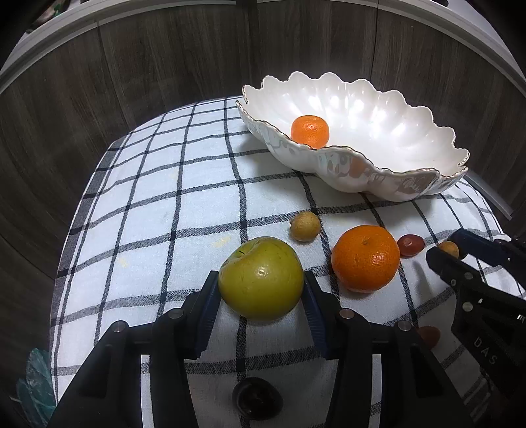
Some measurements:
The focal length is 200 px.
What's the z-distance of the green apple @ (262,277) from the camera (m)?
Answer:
0.092 m
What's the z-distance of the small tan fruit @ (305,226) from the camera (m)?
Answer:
0.142 m
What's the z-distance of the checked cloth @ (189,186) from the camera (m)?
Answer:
0.197 m
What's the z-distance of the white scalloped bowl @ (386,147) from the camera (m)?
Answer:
0.223 m
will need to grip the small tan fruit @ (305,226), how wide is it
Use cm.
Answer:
2.2 cm
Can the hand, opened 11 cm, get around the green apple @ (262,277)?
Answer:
yes
